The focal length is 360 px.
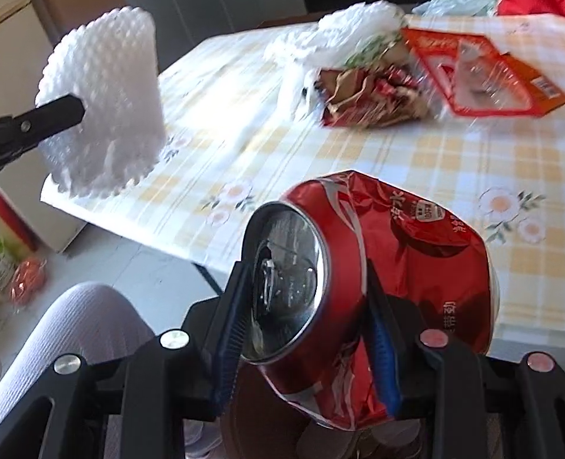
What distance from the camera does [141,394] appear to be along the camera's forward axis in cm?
6.3

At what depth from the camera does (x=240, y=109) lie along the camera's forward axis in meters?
0.52

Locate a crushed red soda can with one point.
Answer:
(385, 275)

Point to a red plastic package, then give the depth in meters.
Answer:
(485, 77), 0.312 meters

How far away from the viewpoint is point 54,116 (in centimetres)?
16.4

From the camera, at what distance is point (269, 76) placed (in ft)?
1.87

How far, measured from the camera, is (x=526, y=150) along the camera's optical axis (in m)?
0.30

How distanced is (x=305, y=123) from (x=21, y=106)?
1.14 metres

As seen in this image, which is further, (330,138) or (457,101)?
(330,138)

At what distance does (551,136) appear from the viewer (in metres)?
0.30

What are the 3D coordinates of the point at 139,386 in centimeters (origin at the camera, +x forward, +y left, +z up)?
(6.5, 2.9, -3.3)

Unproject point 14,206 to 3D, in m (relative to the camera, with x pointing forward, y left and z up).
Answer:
(1.074, 0.993, 0.047)

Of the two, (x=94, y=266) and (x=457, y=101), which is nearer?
(x=457, y=101)

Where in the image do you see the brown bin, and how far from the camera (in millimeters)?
(256, 453), 342 millimeters

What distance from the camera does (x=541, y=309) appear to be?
0.676 feet

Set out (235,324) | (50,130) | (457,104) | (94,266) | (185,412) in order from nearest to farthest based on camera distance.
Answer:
(185,412)
(235,324)
(50,130)
(457,104)
(94,266)

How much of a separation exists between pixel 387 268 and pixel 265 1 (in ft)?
8.01

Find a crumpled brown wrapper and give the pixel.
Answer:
(373, 94)

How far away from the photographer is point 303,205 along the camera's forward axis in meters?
0.11

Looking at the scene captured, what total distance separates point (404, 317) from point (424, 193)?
24.7 cm

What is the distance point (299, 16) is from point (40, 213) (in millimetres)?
1896
